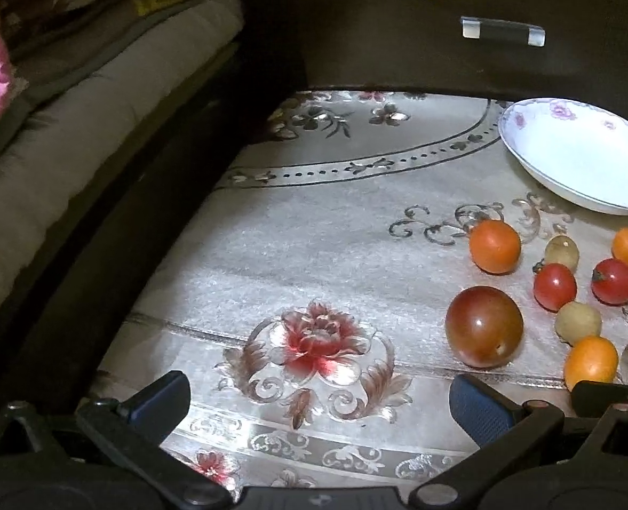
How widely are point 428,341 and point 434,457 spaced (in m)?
0.066

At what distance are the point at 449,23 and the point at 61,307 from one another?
1.382 ft

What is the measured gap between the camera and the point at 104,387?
202 mm

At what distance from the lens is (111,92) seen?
225 millimetres

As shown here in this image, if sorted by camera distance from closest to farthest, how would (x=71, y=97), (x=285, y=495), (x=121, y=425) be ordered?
(x=285, y=495), (x=121, y=425), (x=71, y=97)

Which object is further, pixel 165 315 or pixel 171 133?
pixel 171 133

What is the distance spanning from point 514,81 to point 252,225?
0.326 meters

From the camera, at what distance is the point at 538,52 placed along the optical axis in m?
0.336

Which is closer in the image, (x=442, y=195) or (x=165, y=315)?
(x=165, y=315)

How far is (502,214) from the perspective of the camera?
27.2 cm

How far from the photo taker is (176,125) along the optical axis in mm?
301

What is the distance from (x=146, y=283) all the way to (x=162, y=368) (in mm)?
76

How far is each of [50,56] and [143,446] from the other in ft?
0.803

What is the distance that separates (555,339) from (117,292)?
10.72 inches

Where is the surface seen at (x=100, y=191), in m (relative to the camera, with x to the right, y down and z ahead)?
(-0.139, -0.043, 0.231)

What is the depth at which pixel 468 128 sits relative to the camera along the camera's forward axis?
1.182 feet

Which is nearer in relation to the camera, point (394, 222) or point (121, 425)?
point (121, 425)

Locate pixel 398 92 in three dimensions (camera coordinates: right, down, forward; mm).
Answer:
(94, -185, 415)

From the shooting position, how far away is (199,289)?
25.1 cm

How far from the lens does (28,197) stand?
6.63 inches

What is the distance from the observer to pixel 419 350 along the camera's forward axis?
204 mm

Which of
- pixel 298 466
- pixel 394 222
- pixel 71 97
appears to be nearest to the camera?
pixel 298 466

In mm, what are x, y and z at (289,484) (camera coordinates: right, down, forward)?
(-12, 105, 160)
